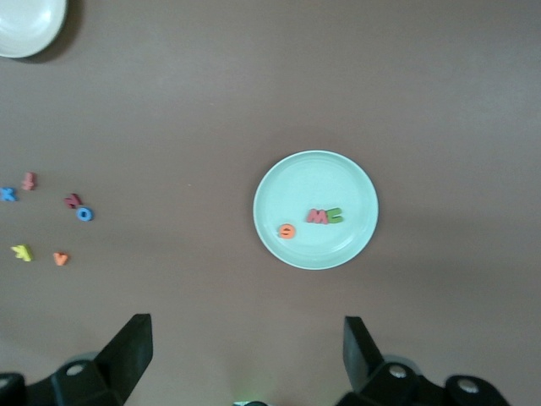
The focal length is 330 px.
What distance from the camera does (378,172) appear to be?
527mm

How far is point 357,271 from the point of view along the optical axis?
0.569 metres

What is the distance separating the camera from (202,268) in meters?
0.597

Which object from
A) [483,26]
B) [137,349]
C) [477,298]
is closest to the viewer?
[137,349]

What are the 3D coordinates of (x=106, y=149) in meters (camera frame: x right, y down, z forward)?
(-0.287, -0.095, 0.561)

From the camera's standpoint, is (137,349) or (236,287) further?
(236,287)

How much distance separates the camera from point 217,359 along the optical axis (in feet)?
2.104

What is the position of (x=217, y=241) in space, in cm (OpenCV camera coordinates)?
(-9.7, 6.6, 58.2)

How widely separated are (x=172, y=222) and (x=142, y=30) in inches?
12.40

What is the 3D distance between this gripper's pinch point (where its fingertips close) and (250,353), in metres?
0.520

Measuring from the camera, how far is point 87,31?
0.518 meters

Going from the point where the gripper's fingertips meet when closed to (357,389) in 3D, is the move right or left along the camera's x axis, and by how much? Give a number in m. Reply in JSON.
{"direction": "right", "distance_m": 0.042}

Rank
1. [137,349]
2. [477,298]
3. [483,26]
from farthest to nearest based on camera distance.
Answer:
[477,298], [483,26], [137,349]

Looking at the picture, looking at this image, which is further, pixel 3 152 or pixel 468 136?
pixel 3 152

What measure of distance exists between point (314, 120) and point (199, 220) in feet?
0.849

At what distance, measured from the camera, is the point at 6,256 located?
63.0cm

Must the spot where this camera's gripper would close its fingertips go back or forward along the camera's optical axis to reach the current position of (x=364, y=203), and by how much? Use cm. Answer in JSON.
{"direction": "forward", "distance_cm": 36.5}

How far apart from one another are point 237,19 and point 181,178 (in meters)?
0.268

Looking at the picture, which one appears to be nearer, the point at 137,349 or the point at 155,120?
the point at 137,349

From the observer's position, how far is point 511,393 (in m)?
0.596

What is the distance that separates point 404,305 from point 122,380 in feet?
1.811

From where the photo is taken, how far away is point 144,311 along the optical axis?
631 mm

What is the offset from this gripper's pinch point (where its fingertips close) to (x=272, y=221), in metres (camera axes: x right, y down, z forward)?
(0.011, -0.031, 0.392)

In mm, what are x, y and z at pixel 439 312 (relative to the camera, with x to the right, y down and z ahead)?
(294, 191, 573)

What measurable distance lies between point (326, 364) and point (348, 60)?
21.22 inches

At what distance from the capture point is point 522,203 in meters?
0.517

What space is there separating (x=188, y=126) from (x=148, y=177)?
11.6cm
